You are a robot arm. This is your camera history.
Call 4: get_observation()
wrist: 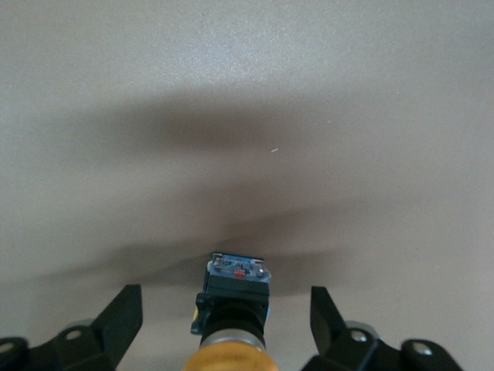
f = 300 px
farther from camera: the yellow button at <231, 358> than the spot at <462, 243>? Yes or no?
no
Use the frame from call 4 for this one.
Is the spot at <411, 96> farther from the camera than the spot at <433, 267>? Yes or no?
no
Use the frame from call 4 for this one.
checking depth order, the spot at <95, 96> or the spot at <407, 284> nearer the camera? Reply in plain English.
Between the spot at <95, 96> and the spot at <407, 284>, the one that comes first in depth is the spot at <95, 96>.
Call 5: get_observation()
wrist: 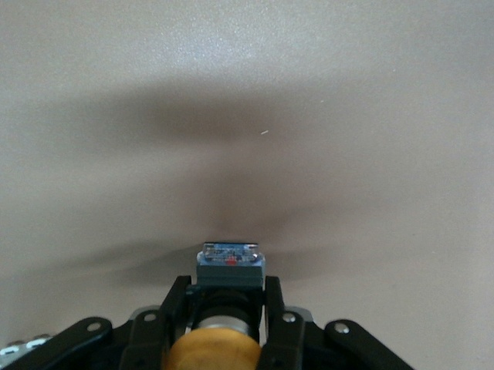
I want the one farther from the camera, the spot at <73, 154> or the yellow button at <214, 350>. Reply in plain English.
From the camera's viewpoint, the farther of the spot at <73, 154> and the yellow button at <214, 350> is the spot at <73, 154>.
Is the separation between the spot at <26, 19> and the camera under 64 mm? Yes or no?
no
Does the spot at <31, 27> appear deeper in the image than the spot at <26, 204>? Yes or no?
no
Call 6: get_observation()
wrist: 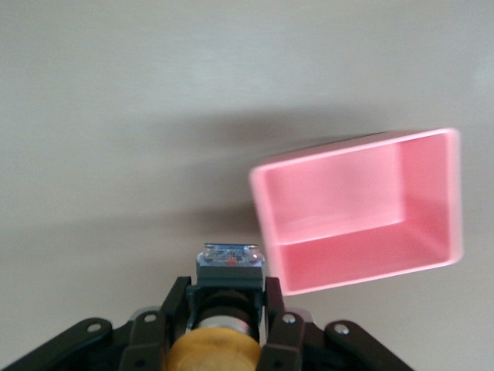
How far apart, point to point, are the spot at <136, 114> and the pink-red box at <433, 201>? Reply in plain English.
The distance of the spot at <136, 114> from the pink-red box at <433, 201> is about 263 mm.
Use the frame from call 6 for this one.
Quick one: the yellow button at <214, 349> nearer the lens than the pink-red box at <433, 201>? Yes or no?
yes
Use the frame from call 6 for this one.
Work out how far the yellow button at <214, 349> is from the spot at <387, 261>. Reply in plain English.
The real-world distance between the yellow button at <214, 349> and the spot at <387, 261> is approximately 196 mm.
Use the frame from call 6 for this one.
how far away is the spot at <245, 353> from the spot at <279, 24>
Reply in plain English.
The spot at <245, 353> lies at a distance from the spot at <279, 24> of about 246 mm.
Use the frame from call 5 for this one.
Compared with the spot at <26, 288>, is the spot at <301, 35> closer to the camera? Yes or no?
yes
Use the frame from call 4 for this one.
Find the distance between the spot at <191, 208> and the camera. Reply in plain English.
The scene depth at the spot at <191, 208> is 174 mm.
